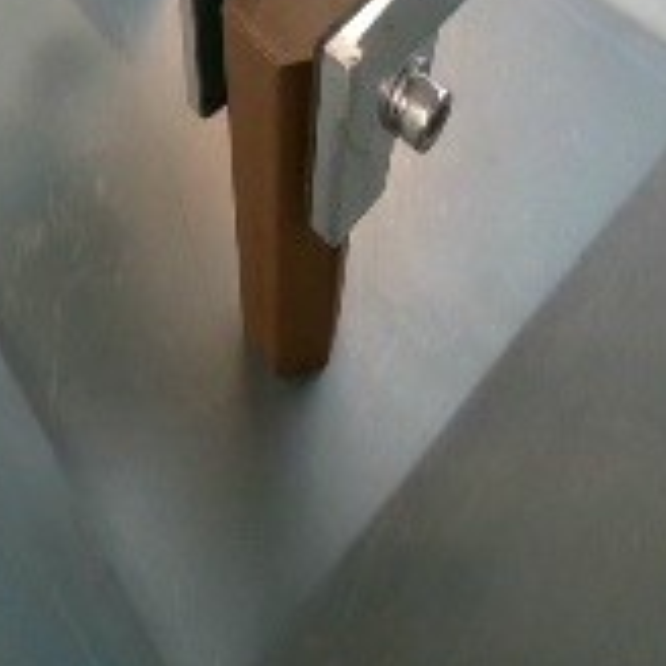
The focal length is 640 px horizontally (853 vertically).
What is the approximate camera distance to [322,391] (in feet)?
0.67

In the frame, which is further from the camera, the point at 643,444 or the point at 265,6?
the point at 643,444

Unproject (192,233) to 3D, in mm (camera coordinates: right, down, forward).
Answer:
(-50, -27, 221)

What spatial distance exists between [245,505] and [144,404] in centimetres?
4.1

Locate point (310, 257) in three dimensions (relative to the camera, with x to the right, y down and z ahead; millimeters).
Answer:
(-6, -15, 162)

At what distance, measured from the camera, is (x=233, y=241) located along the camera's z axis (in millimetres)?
222

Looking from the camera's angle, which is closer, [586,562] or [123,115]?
[586,562]

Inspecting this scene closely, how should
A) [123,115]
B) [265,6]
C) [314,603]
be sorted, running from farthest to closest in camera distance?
[123,115] > [314,603] > [265,6]

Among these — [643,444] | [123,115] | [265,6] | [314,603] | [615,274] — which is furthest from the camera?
[123,115]

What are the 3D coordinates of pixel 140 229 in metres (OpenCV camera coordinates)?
(-0.069, -0.028, 0.220)

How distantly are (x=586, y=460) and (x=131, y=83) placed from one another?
193 millimetres

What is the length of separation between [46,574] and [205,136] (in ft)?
0.45

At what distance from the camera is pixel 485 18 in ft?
0.90

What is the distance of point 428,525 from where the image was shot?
0.552 feet

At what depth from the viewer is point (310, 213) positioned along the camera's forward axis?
0.468 ft

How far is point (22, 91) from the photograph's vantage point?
9.45 inches

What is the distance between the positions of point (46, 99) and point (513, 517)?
205 millimetres

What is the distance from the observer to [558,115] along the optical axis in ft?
0.83

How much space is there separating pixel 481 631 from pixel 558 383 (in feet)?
0.20

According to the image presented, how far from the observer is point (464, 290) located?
22.1cm

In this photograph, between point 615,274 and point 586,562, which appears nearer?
point 586,562

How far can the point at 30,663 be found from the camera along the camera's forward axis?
135 mm

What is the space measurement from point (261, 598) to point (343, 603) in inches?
1.03
